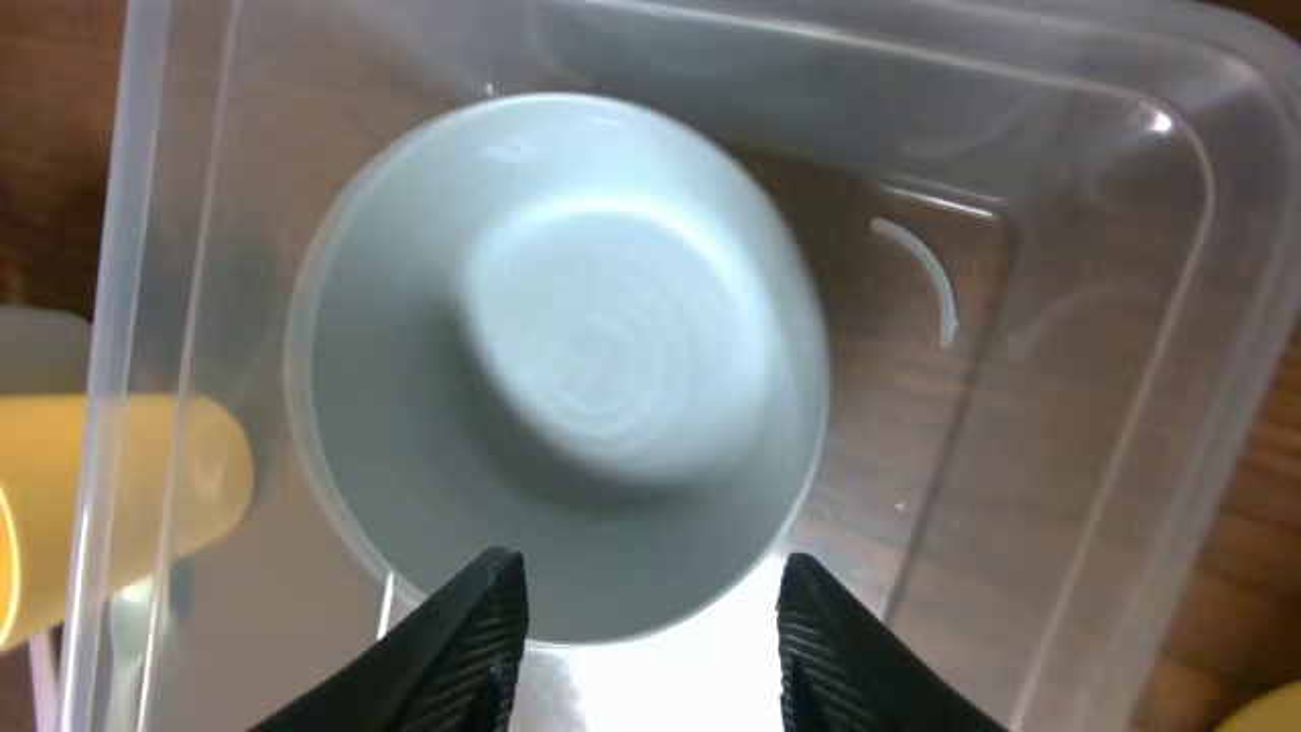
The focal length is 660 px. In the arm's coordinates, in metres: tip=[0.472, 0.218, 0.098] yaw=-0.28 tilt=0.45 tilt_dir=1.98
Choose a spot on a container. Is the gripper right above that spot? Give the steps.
Container: at (1060, 135)
Going straight down, the gripper lands at: (726, 489)
Gap right in the image ≈ 0.075 m
Gap up in the image ≈ 0.086 m
Image right, in the arm's axes = (cos(yaw), sin(yaw)) = (cos(-0.28), sin(-0.28)) = (0.961, -0.276)
Image up, in the arm's axes = (-sin(yaw), cos(yaw)) = (0.276, 0.961)
Move = gap right × image right + gap up × image up = 0.075 × (0.961, -0.276) + 0.086 × (0.276, 0.961) = (0.096, 0.062) m
Goal = tip + move = (0.472, 0.218) + (0.096, 0.062) = (0.568, 0.280) m
Length of the move = √(0.096² + 0.062²) = 0.114 m
Lined up (within 0.02 m)? 0.114 ≥ 0.02, so no
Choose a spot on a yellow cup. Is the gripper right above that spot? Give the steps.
Yellow cup: at (43, 419)
Going straight down, the gripper lands at: (726, 489)
Gap right in the image ≈ -0.204 m
Gap up in the image ≈ 0.009 m
Image right, in the arm's axes = (cos(yaw), sin(yaw)) = (cos(-0.28), sin(-0.28)) = (0.961, -0.276)
Image up, in the arm's axes = (-sin(yaw), cos(yaw)) = (0.276, 0.961)
Move = gap right × image right + gap up × image up = -0.204 × (0.961, -0.276) + 0.009 × (0.276, 0.961) = (-0.194, 0.065) m
Goal = tip + move = (0.472, 0.218) + (-0.194, 0.065) = (0.278, 0.283) m
Length of the move = √((-0.194)² + 0.065²) = 0.205 m
Lined up (within 0.02 m)? 0.205 ≥ 0.02, so no
